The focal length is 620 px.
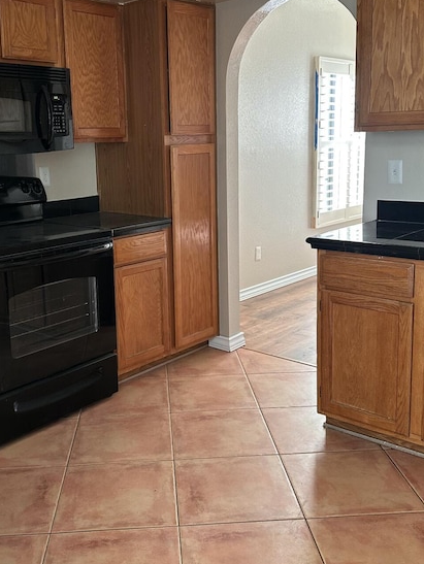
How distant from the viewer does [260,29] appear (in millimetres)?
4968

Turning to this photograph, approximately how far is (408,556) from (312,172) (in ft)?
13.7

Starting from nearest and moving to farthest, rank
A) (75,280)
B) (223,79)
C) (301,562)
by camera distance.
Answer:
(301,562) < (75,280) < (223,79)

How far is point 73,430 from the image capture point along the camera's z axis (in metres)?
3.00

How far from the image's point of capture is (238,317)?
4103 mm

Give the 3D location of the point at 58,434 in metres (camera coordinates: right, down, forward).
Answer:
(-0.73, 0.72, 2.96)

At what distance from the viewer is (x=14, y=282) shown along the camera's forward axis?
9.07 ft

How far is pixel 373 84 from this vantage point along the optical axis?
2738 mm

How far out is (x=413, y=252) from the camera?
99.5 inches

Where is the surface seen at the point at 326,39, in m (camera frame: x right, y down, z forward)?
(1.08, -2.28, 5.77)

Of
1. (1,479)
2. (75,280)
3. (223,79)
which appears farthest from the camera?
(223,79)

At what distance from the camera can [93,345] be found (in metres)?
3.21

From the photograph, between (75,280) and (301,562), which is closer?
(301,562)

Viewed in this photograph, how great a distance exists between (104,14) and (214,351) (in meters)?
2.15

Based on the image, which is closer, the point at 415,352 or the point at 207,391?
the point at 415,352

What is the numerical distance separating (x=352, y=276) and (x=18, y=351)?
60.9 inches

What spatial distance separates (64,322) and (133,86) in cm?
144

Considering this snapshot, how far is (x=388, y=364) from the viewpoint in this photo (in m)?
2.72

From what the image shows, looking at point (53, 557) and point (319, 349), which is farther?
point (319, 349)

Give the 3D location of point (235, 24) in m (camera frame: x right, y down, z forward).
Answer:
(0.14, -1.51, 3.56)

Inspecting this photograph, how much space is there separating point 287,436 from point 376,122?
1483mm

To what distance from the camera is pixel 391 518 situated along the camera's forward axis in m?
2.33

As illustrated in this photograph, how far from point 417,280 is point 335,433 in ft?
2.79
